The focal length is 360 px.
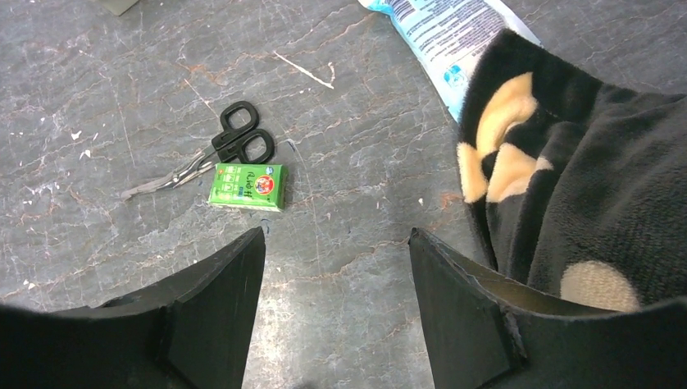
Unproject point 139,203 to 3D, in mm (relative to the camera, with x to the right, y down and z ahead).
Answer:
(-181, 8, 312)

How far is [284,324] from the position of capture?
271mm

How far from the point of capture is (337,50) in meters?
0.310

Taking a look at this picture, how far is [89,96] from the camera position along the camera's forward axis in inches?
13.57

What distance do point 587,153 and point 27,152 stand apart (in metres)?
0.465

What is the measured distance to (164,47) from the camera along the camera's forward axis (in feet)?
1.119

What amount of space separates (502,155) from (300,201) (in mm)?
155

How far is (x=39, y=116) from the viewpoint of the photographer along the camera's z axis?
0.350 meters

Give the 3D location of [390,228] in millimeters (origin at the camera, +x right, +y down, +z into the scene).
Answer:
(36, 26, 272)

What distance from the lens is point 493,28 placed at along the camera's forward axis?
277mm

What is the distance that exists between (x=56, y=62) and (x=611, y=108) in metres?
0.493

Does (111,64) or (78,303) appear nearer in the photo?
(78,303)

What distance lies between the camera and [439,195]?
0.890 ft

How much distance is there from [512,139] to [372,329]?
0.558ft

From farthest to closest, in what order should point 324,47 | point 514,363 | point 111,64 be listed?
1. point 111,64
2. point 324,47
3. point 514,363

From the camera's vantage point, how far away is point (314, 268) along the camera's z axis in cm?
27.6

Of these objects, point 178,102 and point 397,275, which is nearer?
point 397,275

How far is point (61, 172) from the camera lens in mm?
333

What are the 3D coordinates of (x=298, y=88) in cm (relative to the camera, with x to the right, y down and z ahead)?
(-3.9, -9.2, 30.8)

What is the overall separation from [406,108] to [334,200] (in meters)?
0.095

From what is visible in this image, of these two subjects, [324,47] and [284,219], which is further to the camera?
[324,47]

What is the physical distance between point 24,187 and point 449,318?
16.38 inches

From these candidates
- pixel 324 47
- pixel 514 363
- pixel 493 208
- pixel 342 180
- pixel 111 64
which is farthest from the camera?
pixel 111 64
